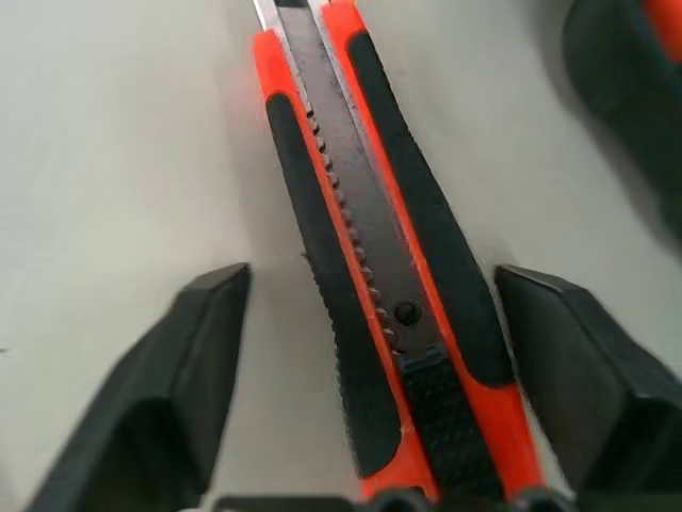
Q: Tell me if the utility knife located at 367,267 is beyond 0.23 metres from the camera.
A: no
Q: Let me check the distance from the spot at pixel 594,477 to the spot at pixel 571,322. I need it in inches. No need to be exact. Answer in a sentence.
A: The segment joining the spot at pixel 594,477 and the spot at pixel 571,322 has a length of 1 inch.
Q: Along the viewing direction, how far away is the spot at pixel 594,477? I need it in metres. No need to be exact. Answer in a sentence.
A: Seen from the camera, the spot at pixel 594,477 lies at a depth of 0.07 metres.
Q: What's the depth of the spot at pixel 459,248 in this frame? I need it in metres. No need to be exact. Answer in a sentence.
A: Measured from the camera, the spot at pixel 459,248 is 0.09 metres away.
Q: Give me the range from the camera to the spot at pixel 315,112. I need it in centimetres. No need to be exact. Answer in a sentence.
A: Seen from the camera, the spot at pixel 315,112 lies at a depth of 10 centimetres.
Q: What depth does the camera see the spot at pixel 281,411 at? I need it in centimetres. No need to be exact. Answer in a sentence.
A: The range from the camera to the spot at pixel 281,411 is 9 centimetres.
